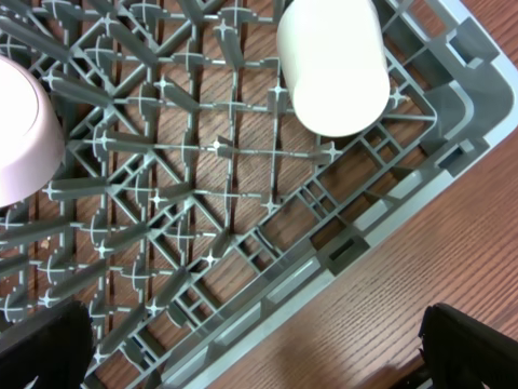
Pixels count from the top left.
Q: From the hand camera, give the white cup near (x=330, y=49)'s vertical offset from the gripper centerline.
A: 0.063m up
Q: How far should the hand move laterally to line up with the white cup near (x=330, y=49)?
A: 0.042m to the right
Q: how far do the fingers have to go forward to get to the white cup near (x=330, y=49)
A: about 0.146m
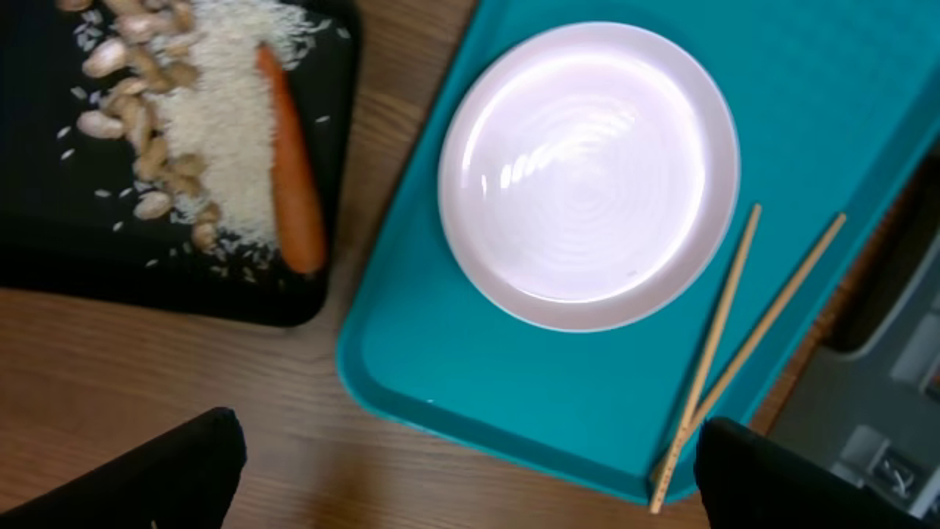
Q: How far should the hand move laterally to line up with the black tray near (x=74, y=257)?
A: 0.240m to the left
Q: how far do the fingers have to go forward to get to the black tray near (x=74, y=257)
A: about 0.187m
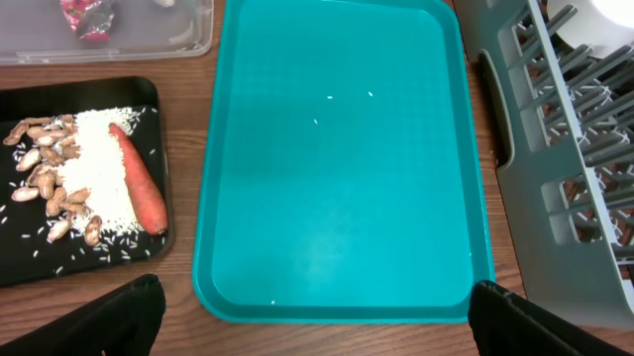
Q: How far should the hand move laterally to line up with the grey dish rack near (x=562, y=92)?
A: 0.233m to the right
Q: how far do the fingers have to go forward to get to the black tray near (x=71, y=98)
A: about 0.257m
